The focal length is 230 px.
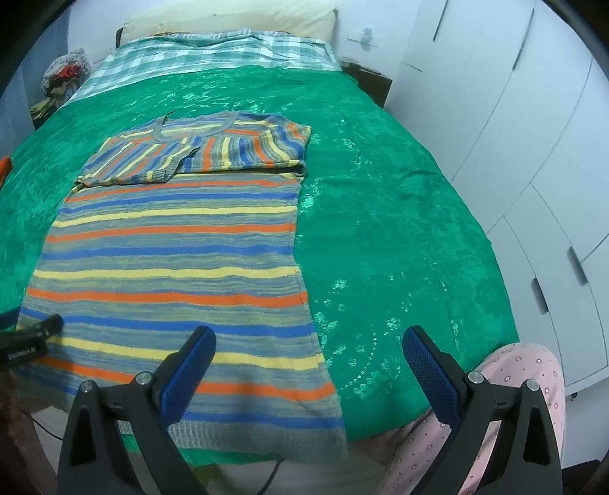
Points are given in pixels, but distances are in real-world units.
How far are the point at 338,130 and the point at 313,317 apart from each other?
1.181ft

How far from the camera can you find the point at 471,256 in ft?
0.795

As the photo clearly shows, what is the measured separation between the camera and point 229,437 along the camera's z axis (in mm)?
130

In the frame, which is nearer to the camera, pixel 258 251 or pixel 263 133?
pixel 258 251

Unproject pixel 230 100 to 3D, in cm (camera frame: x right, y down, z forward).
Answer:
(-18.3, -38.4, 45.5)

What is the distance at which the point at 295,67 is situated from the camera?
0.840m

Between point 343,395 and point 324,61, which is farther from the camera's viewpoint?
point 324,61

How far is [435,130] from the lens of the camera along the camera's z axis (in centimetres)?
121.3

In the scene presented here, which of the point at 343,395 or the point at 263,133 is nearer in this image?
the point at 343,395

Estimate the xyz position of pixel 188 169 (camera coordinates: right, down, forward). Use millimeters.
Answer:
(-161, -123, 278)

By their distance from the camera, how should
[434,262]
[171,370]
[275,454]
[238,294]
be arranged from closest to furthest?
[171,370] < [275,454] < [238,294] < [434,262]

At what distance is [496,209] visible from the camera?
832 millimetres

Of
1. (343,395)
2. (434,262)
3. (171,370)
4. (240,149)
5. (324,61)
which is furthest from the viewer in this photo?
(324,61)

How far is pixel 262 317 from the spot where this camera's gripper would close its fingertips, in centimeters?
6.6

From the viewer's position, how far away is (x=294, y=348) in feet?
0.575

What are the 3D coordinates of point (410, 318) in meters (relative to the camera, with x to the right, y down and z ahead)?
(0.095, 0.054, 0.197)

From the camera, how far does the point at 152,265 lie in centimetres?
19.2

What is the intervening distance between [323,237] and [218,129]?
11.60 inches

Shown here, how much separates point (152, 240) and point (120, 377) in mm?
141

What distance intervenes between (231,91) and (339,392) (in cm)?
69.7

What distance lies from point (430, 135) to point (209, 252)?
1.632 meters

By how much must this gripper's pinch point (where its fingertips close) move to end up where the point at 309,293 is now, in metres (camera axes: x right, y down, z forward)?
(0.002, -0.006, 0.078)

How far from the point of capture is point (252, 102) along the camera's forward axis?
1.472 ft

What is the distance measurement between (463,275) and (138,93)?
1072mm

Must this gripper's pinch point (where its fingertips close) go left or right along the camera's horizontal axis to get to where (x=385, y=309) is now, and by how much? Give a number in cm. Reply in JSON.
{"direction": "right", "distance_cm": 7.1}

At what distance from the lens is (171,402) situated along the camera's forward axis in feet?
0.197

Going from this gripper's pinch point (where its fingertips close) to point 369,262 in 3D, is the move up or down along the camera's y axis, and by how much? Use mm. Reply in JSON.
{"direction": "up", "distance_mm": 34}
